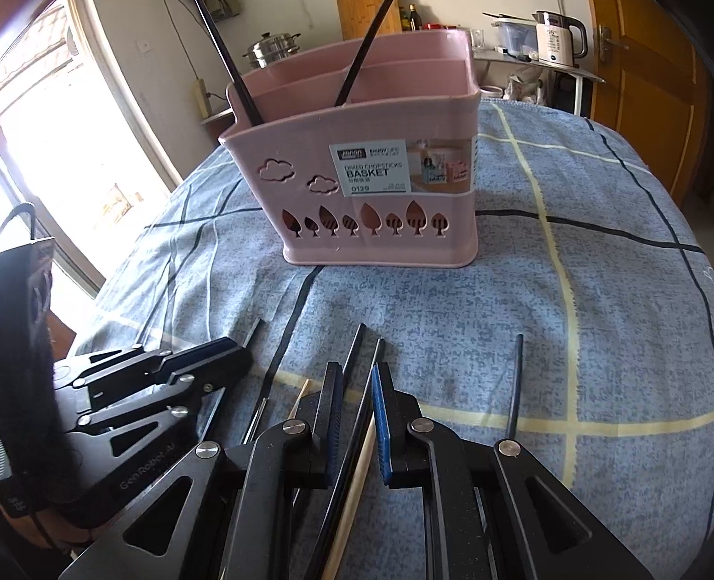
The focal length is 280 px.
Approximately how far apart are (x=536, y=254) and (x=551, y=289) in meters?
0.030

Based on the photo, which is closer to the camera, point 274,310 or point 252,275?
point 274,310

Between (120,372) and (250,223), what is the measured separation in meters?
0.184

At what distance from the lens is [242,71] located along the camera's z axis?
121.7cm

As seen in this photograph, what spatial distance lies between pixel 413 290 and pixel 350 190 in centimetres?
6.9

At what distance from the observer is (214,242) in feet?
0.844

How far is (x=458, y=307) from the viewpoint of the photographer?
0.155m

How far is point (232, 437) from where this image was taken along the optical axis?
136 millimetres

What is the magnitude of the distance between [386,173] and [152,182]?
1.587 metres

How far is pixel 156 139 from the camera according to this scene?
36.83 inches

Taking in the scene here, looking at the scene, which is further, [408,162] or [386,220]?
[386,220]

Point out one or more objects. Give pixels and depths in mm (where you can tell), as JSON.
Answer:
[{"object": "kettle", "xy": [559, 38]}, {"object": "wooden door", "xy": [651, 74]}, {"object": "bright window", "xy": [43, 144]}, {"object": "cloth-covered table", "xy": [562, 291], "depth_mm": 140}, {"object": "pink divided chopstick basket", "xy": [374, 194], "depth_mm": 151}]

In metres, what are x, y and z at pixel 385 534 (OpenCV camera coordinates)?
(0.013, 0.110, 0.092)

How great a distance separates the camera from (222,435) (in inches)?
5.44

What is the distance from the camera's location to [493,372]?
127mm

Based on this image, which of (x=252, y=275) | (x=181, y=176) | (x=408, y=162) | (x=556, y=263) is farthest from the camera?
(x=181, y=176)

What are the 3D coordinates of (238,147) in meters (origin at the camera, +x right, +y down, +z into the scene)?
(-0.067, -0.082, 0.137)

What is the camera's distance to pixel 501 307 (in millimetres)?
146
